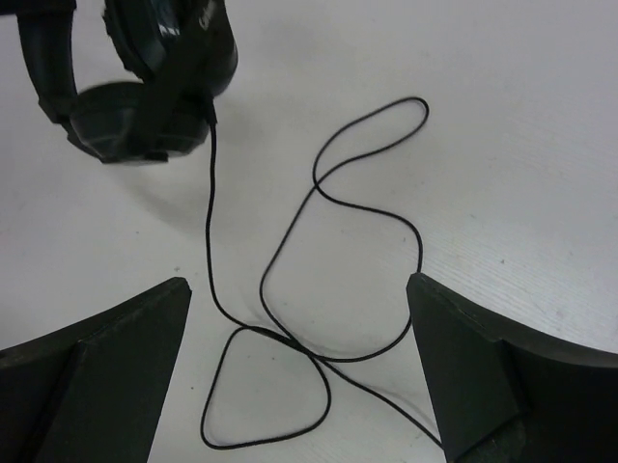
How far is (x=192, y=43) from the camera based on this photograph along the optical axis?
8.39 inches

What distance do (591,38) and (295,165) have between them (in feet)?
1.01

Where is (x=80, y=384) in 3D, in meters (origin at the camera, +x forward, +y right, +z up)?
(0.080, -0.049, -0.032)

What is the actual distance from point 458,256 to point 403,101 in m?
0.17

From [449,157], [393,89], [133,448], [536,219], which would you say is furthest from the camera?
[393,89]

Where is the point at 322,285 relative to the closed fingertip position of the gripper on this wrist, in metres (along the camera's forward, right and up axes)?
(0.224, 0.016, -0.030)

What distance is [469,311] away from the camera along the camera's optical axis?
102mm

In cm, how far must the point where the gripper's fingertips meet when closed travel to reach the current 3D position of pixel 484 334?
7.7

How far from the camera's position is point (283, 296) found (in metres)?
0.38

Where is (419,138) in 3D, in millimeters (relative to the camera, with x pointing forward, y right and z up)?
(379, 108, 96)

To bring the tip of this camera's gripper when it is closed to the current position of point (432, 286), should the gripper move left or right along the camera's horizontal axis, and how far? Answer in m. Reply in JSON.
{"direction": "right", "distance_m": 0.045}

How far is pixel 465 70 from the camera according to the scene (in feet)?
1.25

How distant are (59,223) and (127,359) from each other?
455 millimetres

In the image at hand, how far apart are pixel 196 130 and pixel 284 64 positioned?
243 mm

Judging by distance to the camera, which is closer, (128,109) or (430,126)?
(128,109)

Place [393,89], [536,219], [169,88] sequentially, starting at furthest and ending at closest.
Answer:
[393,89] > [536,219] > [169,88]

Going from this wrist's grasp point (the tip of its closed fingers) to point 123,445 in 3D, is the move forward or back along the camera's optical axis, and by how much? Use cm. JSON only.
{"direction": "back", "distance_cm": 5.2}

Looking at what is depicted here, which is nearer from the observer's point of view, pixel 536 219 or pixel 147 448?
pixel 147 448

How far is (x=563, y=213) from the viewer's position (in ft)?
1.09

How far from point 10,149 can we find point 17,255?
0.15m

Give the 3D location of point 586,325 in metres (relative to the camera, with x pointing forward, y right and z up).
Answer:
(0.312, 0.228, -0.075)

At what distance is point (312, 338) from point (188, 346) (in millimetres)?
132

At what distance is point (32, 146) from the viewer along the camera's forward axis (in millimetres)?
507

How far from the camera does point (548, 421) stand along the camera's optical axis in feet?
0.20

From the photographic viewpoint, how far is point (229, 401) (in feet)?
1.22

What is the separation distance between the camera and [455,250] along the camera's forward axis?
350 millimetres

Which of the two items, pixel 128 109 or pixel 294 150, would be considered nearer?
pixel 128 109
